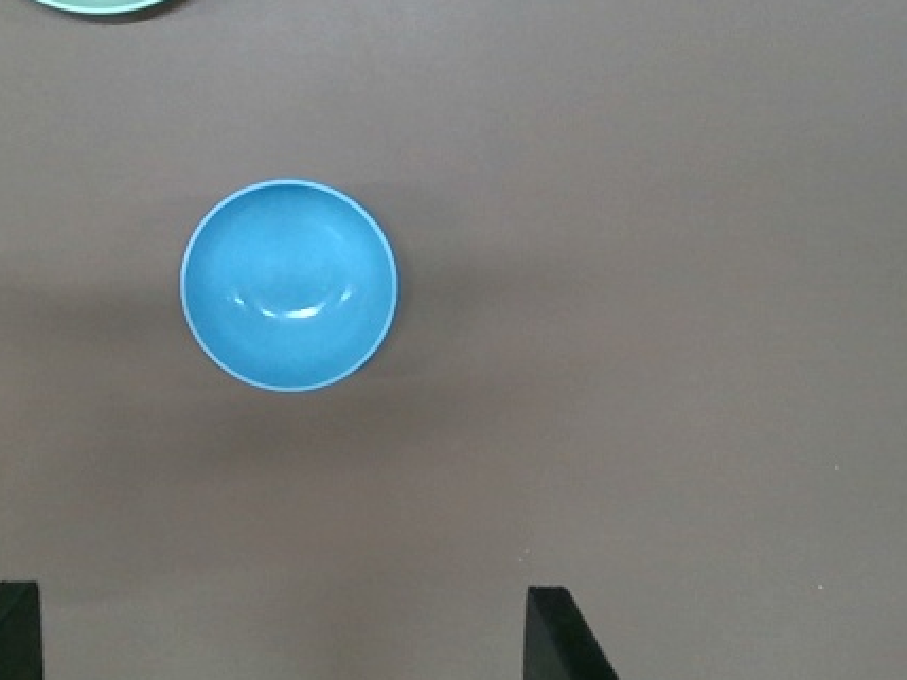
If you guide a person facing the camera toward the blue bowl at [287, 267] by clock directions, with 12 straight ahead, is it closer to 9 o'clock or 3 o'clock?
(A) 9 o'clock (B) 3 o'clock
B
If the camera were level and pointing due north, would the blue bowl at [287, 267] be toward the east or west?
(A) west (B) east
A
